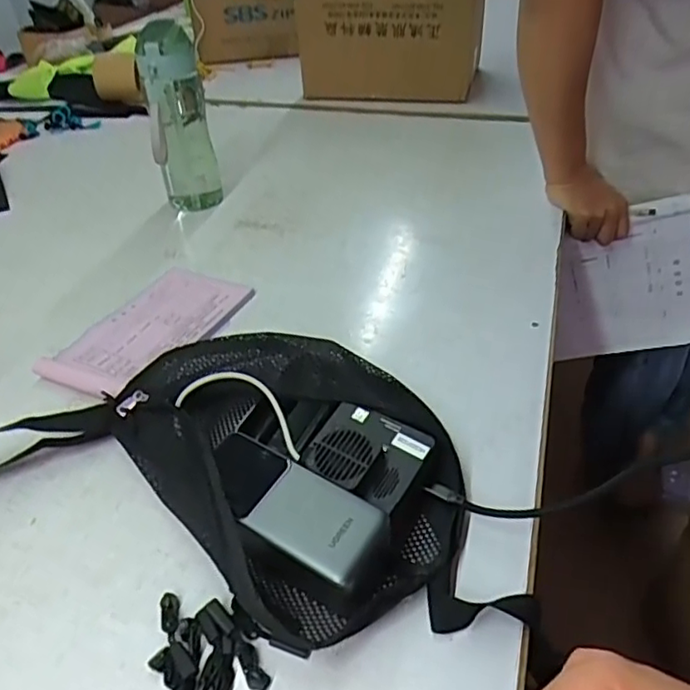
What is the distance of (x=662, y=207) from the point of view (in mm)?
767

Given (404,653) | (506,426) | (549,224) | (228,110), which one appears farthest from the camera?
(228,110)

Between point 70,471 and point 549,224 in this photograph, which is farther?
point 549,224

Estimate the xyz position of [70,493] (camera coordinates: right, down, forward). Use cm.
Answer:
(-20.0, 10.8, 44.3)

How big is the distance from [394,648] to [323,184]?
2.770 feet

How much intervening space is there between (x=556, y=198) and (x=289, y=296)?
36.8cm

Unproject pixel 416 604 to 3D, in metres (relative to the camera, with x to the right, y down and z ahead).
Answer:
(0.043, 0.156, 0.364)

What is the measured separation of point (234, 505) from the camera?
14.66 inches

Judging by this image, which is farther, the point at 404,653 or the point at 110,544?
the point at 110,544

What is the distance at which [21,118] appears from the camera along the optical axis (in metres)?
0.991

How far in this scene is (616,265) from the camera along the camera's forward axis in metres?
0.819

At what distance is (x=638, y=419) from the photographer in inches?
43.79

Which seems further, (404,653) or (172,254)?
(172,254)

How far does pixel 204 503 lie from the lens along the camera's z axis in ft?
1.222

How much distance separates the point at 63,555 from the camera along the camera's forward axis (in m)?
0.409

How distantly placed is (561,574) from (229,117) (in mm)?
976

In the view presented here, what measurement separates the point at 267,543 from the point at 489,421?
56.5 cm

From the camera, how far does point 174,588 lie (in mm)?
384

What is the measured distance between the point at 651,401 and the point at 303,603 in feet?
2.914

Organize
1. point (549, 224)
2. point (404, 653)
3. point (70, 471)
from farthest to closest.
point (549, 224)
point (70, 471)
point (404, 653)

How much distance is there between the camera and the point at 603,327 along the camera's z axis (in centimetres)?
87.2

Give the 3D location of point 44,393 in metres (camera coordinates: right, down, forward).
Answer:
(-0.255, 0.041, 0.516)

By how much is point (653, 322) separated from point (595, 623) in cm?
54.4
